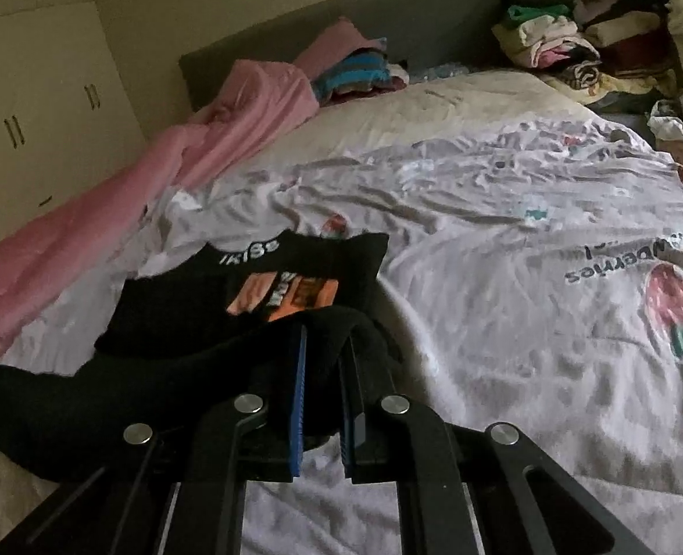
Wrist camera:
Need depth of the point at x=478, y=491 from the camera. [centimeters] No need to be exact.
6 cm
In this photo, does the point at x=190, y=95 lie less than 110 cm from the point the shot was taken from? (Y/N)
N
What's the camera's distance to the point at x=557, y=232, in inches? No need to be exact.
14 in
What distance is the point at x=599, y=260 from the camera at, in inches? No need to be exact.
11 in
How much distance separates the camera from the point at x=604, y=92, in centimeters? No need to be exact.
106 cm
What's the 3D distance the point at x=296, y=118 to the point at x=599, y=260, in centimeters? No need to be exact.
131 cm
